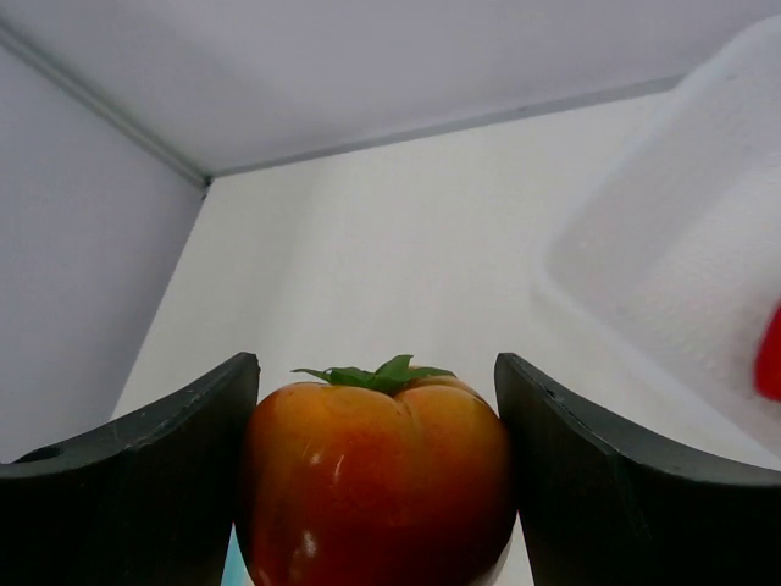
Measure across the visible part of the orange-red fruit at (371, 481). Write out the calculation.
Actual size: about 6.2 cm
Endpoints: (242, 481), (510, 481)
Size in the image = 510 - 242 = 268 px
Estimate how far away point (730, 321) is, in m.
0.357
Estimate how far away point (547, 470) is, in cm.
10.3
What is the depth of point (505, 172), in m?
0.533
